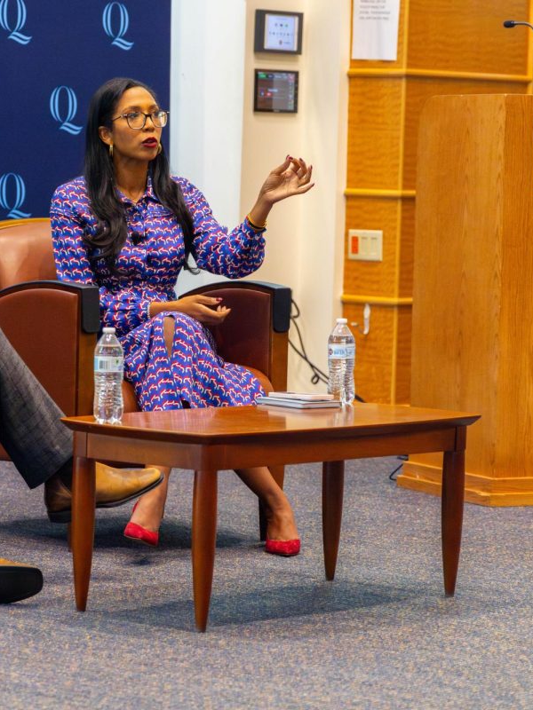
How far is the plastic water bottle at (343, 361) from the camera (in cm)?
592.6
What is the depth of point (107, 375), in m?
5.480
